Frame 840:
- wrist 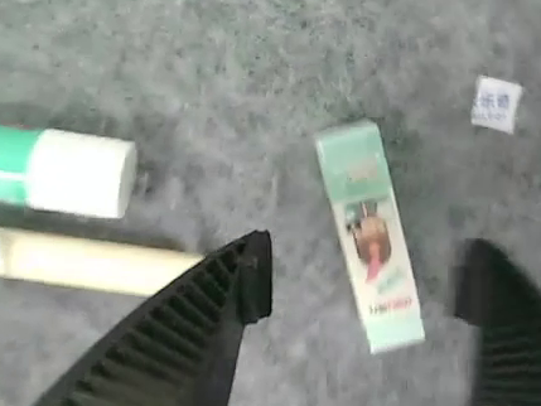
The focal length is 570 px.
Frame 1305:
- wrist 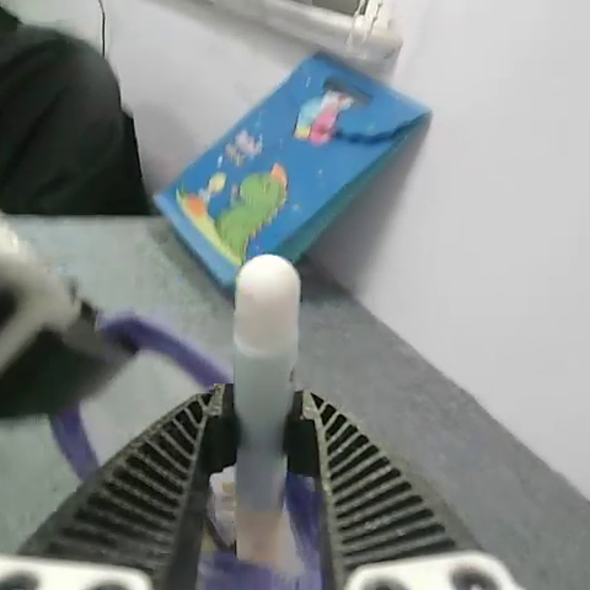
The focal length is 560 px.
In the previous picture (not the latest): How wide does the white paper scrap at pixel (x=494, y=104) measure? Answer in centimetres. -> 1.3 centimeters
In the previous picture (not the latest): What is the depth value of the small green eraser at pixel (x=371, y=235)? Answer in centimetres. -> 16.0 centimeters
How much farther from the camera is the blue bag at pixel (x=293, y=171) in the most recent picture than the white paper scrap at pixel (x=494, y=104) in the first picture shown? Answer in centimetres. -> 38.9 centimeters
